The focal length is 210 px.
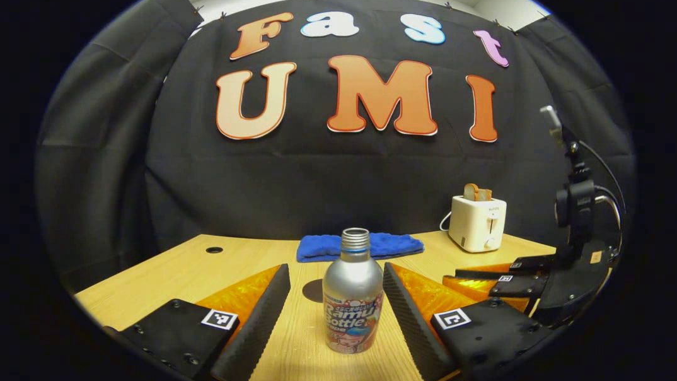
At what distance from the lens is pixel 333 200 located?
614mm

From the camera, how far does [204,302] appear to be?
0.08m

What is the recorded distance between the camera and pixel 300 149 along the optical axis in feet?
1.87

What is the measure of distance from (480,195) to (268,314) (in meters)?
0.66

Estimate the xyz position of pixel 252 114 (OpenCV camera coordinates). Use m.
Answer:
(-0.272, -0.272, 0.556)

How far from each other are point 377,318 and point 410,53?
2.761ft

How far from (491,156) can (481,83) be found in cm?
37.0

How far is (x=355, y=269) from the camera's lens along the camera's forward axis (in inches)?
6.59

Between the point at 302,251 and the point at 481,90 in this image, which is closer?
the point at 302,251

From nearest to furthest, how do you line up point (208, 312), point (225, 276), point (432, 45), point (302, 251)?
point (208, 312) < point (225, 276) < point (302, 251) < point (432, 45)

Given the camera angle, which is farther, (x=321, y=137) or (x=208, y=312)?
(x=321, y=137)

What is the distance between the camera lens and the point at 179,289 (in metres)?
0.25

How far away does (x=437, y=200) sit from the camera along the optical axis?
693 mm

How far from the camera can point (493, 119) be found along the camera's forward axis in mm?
596

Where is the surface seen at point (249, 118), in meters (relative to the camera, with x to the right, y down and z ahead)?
(-0.279, -0.255, 0.556)

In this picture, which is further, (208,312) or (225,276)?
(225,276)

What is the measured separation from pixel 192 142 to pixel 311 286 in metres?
0.63

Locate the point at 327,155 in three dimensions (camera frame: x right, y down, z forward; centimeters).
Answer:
(-3.2, -11.6, 57.9)

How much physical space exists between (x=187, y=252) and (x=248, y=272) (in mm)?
229

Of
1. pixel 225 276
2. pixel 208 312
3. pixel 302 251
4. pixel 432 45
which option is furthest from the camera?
pixel 432 45

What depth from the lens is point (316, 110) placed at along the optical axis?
21.87 inches

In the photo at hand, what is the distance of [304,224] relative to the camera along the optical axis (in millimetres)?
621

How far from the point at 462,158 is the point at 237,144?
80.2 cm
